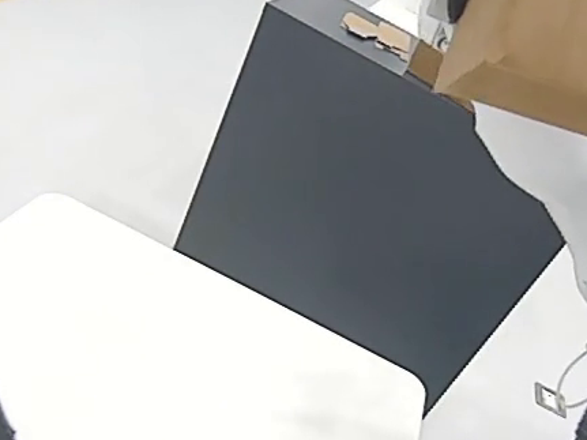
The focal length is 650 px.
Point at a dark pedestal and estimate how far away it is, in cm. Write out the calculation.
Position in the image: (353, 196)
Opposite edges: (229, 102), (523, 292)
Span in the image = √((523 − 229)² + (292 − 102)²) = 350 px
Actual span ≈ 70.8 cm
Distance from the camera = focal length × actual span / span in the image = 650 × 70.8 / 350 = 131.5 cm
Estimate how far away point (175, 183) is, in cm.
227.9
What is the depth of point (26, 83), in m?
2.379
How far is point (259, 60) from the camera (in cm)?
124.7
